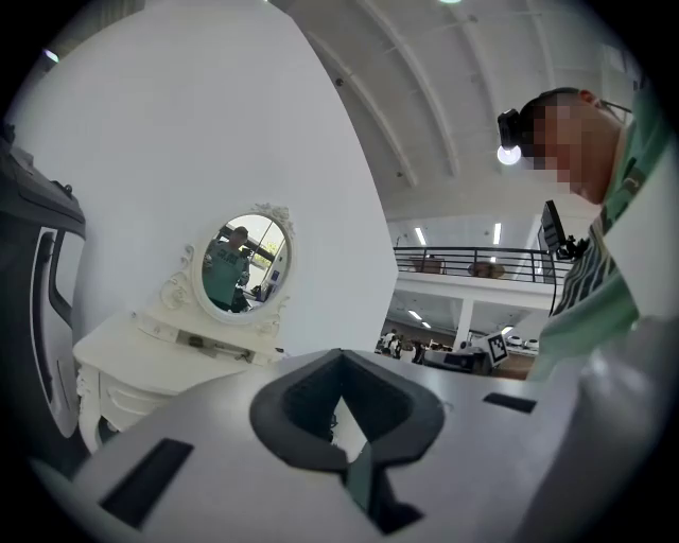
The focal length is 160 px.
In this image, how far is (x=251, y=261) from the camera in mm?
850

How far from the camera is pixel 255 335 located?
82.5 centimetres

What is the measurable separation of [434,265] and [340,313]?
350.1 centimetres

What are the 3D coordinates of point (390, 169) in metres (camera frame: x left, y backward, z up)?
(-1.704, -4.701, 3.444)

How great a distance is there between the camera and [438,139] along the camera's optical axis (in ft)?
11.551

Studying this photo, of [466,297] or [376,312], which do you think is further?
[466,297]

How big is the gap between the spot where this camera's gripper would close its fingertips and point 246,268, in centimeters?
89.9

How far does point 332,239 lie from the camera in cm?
122.7

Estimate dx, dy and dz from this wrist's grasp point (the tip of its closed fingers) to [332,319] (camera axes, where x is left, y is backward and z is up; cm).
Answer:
(6.9, -117.0, -34.2)

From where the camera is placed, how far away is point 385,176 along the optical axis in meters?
4.948

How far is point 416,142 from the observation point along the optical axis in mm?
3887

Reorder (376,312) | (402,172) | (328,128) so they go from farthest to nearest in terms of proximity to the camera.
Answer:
(402,172) > (376,312) > (328,128)

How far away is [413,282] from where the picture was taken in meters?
3.777

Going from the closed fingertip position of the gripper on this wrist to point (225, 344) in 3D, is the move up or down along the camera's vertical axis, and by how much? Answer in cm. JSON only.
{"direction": "down", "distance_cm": 31.7}

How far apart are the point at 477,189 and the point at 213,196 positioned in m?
6.195

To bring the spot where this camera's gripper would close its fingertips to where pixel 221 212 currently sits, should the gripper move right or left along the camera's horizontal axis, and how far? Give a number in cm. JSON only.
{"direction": "left", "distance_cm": 60.2}

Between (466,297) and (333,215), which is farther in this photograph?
(466,297)

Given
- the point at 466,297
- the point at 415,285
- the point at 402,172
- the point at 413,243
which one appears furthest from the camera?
the point at 413,243

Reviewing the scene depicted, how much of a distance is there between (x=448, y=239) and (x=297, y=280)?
229.39 inches

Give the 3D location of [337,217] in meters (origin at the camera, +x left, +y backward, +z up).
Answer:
(0.017, -1.258, 0.437)

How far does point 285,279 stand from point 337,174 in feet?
3.175

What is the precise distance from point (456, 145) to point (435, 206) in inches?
80.09

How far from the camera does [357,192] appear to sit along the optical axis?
4.692 ft

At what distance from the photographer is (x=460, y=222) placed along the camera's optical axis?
14.329 feet

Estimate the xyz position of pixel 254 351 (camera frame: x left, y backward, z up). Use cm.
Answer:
(45.2, -73.4, -42.2)

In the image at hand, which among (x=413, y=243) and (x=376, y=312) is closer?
(x=376, y=312)

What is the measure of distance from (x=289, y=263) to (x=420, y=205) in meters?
5.502
